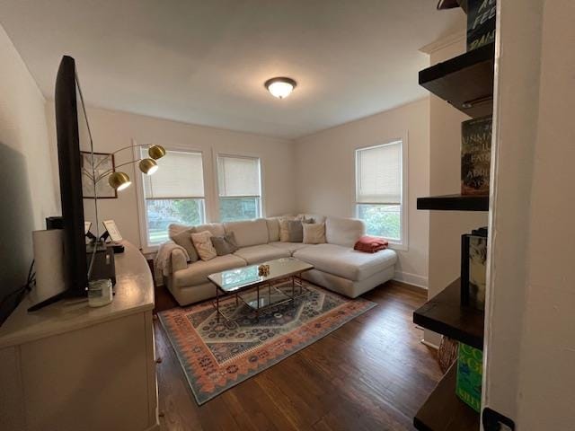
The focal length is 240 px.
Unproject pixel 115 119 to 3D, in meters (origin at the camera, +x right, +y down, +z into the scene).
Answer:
(-2.27, -1.26, 3.19)

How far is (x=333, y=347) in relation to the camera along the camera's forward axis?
2.09 metres

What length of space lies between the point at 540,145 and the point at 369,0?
1657 millimetres

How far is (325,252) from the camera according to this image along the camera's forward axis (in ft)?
11.5

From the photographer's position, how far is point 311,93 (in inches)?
109

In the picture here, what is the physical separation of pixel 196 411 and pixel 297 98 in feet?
9.99

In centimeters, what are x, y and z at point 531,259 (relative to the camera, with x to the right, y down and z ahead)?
(32, 6, 32)

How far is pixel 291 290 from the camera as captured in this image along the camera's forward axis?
321 centimetres

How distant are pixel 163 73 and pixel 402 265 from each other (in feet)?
12.1

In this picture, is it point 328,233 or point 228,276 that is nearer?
point 228,276

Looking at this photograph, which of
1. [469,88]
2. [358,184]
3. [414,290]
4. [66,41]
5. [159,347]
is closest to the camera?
[469,88]

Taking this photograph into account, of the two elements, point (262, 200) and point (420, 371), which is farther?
point (262, 200)

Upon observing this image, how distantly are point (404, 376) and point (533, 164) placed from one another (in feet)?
6.43

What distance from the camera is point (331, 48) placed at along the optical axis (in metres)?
1.91

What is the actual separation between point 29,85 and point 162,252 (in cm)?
199

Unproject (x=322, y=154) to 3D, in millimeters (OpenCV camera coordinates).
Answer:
(649, -1139, 4539)

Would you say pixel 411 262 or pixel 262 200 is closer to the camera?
pixel 411 262

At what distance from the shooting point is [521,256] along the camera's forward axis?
1.10 ft

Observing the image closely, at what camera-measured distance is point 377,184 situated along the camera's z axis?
3779mm

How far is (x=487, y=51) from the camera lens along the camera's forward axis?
536mm

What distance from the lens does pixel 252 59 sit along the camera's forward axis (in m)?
2.03

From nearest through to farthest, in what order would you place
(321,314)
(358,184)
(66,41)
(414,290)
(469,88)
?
1. (469,88)
2. (66,41)
3. (321,314)
4. (414,290)
5. (358,184)

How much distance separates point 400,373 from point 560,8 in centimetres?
211
